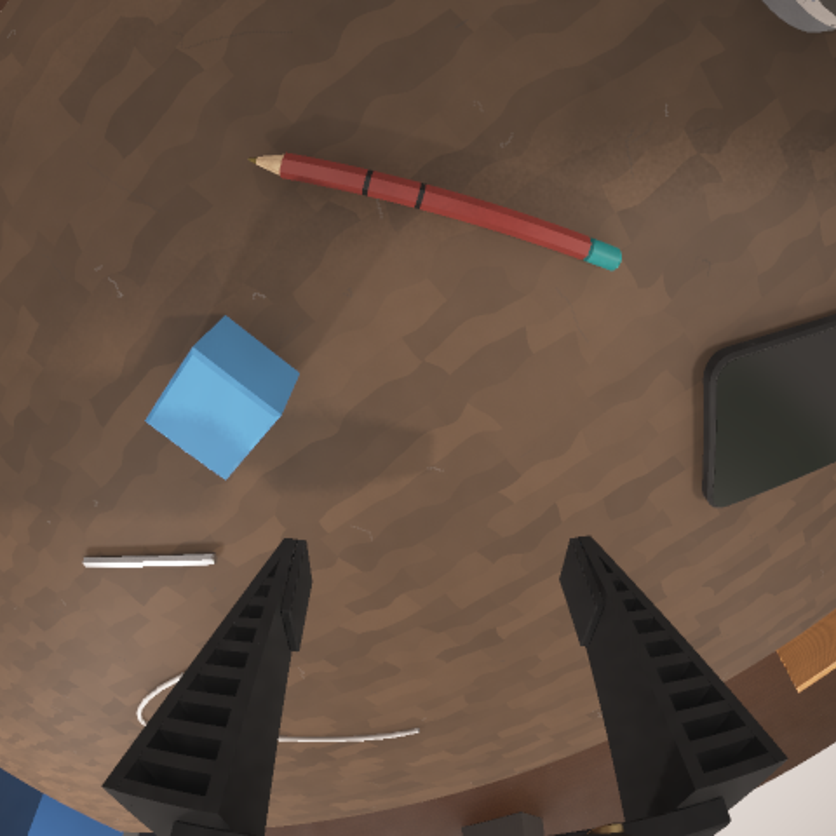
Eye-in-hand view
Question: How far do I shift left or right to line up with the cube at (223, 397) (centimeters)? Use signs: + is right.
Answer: -5.9

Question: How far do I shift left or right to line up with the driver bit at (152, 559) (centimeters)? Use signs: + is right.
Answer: -12.0

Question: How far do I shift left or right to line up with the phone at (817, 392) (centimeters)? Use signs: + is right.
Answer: 15.5

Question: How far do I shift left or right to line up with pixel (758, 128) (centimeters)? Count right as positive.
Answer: 10.6

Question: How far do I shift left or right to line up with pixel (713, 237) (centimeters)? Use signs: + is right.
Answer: 9.2

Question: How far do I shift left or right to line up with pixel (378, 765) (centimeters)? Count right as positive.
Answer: -2.3

